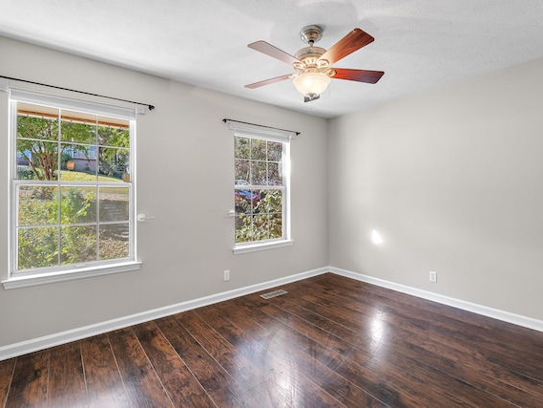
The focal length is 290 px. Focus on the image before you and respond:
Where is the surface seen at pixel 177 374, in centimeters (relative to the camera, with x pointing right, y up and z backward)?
(-69, -124, -211)

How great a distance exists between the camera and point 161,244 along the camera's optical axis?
3.07m

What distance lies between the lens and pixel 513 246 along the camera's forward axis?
9.31 feet

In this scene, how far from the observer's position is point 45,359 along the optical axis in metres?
2.30

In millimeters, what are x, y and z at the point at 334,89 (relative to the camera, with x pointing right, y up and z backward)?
(750, 1357, -3379)

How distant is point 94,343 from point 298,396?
1.85 metres

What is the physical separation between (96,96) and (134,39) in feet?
2.33

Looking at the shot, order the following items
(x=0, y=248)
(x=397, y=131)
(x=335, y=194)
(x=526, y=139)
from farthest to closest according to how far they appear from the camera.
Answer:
(x=335, y=194)
(x=397, y=131)
(x=526, y=139)
(x=0, y=248)

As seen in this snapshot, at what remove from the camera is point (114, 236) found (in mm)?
2882

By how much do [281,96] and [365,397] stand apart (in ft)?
10.5

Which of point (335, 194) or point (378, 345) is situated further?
point (335, 194)

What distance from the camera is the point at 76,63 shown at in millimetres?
2601

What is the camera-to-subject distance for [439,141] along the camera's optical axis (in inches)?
133

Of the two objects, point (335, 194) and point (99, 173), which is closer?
point (99, 173)

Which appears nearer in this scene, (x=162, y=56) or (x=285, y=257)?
(x=162, y=56)

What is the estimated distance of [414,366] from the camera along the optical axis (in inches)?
84.3

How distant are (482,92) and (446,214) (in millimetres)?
1368

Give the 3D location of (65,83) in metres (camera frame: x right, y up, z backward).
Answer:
(-1.81, 1.06, -2.56)

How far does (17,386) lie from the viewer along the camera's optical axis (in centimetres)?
198

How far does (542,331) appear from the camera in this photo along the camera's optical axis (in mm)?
2641

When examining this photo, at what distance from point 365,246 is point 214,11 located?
11.3 feet

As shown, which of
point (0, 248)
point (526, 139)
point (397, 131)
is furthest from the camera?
point (397, 131)

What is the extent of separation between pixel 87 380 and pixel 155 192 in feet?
5.51
